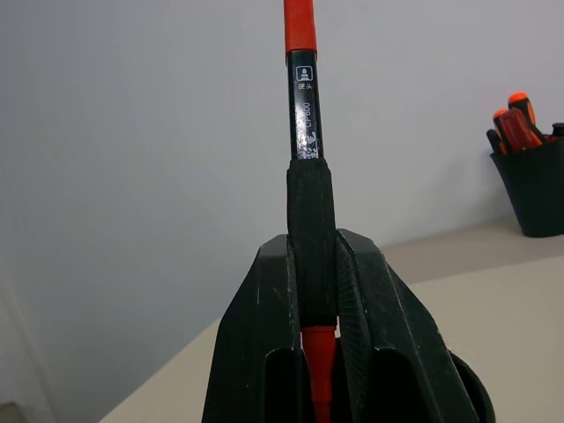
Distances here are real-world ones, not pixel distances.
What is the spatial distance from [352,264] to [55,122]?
3.077ft

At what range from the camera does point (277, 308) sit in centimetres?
6.5

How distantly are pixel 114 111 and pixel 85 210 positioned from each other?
251 mm

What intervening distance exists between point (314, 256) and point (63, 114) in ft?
2.969

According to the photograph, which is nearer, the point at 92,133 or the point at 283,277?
the point at 283,277

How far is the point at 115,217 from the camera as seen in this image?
0.813m

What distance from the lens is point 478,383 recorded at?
0.066 m

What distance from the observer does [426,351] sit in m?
0.059

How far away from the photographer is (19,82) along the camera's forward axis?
0.810 meters

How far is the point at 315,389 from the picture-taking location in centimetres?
8.2

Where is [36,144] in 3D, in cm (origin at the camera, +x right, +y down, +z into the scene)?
(-59.3, -16.9, 83.1)

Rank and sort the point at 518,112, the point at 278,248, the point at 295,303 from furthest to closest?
the point at 518,112, the point at 278,248, the point at 295,303

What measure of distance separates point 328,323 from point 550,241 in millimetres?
472

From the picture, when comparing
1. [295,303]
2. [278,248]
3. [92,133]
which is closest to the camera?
[295,303]

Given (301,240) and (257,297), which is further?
(301,240)

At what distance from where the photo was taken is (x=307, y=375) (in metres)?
0.083

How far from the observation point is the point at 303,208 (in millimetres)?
95

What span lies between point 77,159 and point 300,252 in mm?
877

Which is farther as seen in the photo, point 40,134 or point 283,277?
point 40,134

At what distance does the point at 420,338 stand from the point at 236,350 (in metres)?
0.032

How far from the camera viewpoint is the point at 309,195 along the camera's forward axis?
96mm

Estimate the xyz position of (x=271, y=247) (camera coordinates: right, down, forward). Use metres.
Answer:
(-0.003, 0.009, 0.089)

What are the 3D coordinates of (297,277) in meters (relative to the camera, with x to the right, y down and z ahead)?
(0.004, 0.016, 0.089)
